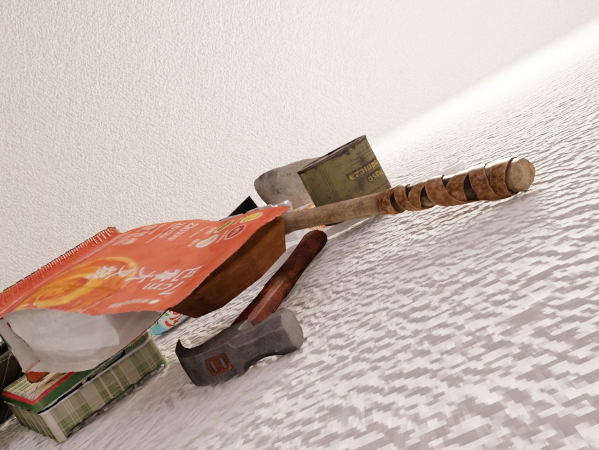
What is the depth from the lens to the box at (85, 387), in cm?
56.1
